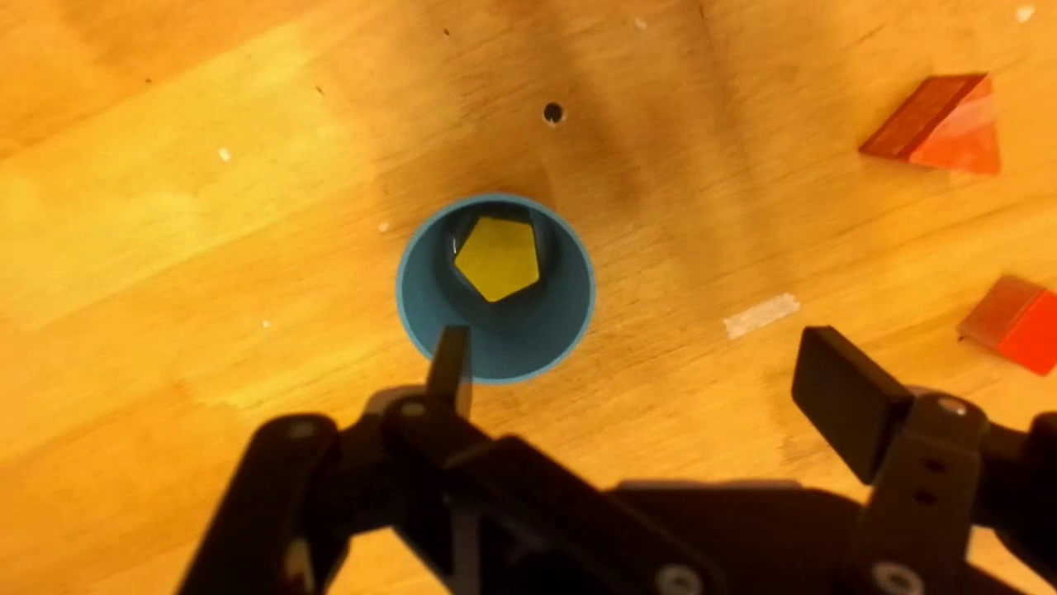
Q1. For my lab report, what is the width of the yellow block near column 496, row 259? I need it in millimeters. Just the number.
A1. 44

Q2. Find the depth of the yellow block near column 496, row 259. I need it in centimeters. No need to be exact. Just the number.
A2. 31

